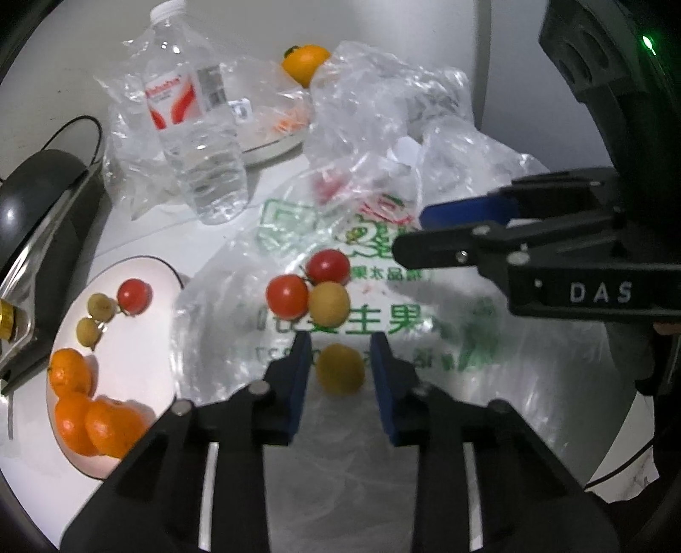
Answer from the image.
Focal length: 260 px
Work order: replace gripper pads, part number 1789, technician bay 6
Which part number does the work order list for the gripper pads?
Part number 1789
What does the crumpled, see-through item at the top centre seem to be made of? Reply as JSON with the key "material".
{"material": "plastic"}
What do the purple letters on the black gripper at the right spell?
The letters are white, and spell DAS.
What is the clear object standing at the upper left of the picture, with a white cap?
It is a plastic bottle with a red and white label.
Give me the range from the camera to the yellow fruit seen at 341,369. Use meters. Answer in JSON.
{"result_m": 0.121}
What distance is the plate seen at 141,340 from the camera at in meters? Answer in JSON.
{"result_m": 0.148}
